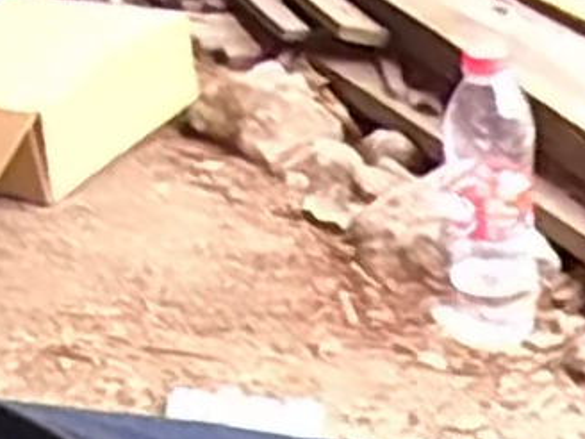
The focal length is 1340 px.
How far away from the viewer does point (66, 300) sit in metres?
1.129

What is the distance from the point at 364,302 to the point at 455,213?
0.362 ft

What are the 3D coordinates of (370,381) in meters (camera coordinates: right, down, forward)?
(0.057, 0.120, 1.005)

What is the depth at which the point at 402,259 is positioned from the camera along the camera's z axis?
3.736 feet

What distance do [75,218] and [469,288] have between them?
42.2cm

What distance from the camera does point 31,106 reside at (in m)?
1.287

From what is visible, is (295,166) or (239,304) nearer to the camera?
(239,304)

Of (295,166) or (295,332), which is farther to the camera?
(295,166)

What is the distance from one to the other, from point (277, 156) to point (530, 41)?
0.371 m

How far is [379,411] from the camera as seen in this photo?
3.180ft

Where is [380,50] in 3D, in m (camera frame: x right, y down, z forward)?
(0.099, -0.192, 1.547)

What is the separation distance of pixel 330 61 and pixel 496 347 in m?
0.559

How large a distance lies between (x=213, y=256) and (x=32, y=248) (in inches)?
6.71

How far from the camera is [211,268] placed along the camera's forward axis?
3.867ft

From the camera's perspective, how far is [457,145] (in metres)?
1.028

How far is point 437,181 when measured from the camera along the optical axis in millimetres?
1173

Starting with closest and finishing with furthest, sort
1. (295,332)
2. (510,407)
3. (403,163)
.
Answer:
(510,407) → (295,332) → (403,163)

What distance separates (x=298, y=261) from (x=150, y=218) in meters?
0.184

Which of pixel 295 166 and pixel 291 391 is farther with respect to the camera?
pixel 295 166

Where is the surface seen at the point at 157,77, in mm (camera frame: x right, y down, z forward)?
(-144, -152, 1430)

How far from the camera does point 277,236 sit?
122.8 cm

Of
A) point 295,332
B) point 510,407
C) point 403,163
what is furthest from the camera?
point 403,163

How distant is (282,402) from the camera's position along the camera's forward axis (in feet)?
3.132
